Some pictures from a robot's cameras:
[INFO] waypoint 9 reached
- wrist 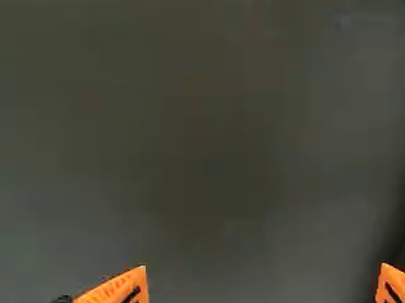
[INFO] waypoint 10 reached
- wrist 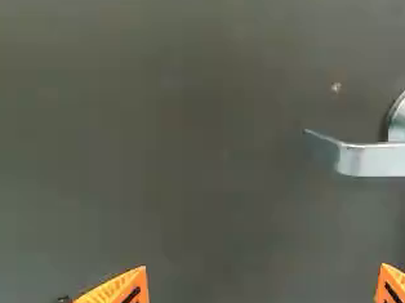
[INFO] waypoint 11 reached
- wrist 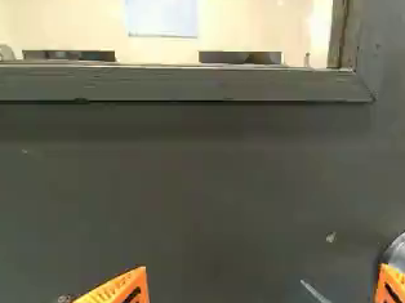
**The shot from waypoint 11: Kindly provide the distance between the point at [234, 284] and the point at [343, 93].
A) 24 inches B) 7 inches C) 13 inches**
B

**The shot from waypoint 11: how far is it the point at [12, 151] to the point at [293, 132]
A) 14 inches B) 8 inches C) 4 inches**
B

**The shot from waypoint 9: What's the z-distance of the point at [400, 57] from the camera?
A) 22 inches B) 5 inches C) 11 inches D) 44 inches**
C

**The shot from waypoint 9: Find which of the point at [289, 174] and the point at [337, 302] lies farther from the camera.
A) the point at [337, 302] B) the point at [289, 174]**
A

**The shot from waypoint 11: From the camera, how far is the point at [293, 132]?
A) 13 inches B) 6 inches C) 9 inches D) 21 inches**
C

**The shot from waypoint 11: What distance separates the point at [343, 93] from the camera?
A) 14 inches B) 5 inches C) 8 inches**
C

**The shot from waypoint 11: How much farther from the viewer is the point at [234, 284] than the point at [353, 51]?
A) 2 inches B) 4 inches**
A

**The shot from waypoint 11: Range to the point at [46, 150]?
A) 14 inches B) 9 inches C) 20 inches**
B

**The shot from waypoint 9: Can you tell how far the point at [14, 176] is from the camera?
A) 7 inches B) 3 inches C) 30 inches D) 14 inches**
D

